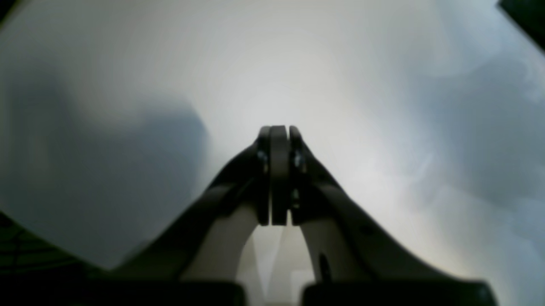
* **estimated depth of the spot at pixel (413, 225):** 0.157 m
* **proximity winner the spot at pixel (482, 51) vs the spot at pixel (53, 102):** The spot at pixel (482, 51)
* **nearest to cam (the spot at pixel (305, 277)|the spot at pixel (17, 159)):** The spot at pixel (305, 277)
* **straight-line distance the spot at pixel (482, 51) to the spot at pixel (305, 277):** 0.220 m
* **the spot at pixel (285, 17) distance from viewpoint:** 0.210 m
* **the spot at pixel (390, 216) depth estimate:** 0.160 m
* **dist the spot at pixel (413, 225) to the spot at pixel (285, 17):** 0.201 m
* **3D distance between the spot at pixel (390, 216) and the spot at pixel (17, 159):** 0.328 m
